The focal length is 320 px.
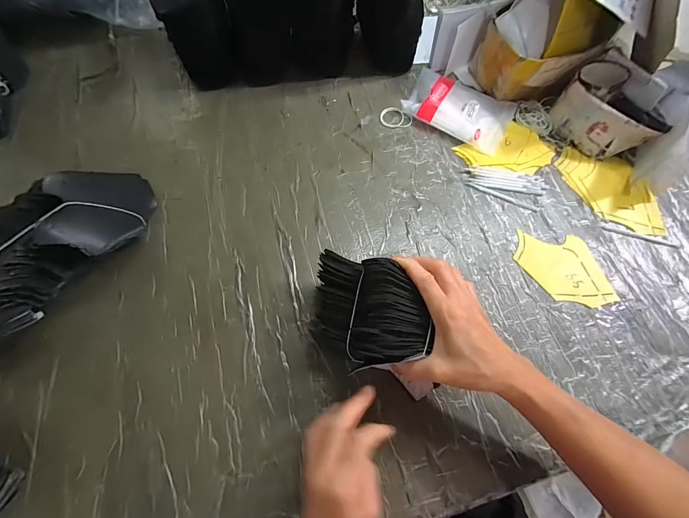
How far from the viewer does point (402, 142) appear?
20.53 inches

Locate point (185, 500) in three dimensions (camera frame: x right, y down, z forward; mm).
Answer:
(-163, 247, 325)

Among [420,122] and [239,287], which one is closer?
[239,287]

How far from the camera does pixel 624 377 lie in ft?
1.268

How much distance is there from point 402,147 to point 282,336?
0.349m

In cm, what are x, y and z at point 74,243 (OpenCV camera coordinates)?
(-28.9, -1.6, 34.0)

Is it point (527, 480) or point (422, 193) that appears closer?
point (527, 480)

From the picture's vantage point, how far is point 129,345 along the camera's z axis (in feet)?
1.258

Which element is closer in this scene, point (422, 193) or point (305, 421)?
point (305, 421)

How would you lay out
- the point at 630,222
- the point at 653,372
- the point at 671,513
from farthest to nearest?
the point at 630,222
the point at 653,372
the point at 671,513

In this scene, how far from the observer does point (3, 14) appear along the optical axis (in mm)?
477

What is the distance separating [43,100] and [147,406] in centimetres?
51.4

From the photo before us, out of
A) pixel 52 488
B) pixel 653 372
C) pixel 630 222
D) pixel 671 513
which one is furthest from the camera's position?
pixel 630 222

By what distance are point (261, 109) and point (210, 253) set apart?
0.266 metres

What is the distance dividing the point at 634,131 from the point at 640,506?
1.574 feet

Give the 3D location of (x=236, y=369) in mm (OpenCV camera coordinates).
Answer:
(-129, 132, 378)

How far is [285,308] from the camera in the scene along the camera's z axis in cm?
40.9

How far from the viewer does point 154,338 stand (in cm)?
38.7

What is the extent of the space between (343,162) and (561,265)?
0.350 metres

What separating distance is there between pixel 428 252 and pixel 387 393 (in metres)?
0.196

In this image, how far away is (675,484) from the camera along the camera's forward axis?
25.2 cm

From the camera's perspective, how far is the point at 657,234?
463 millimetres

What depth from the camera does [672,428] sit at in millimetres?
363
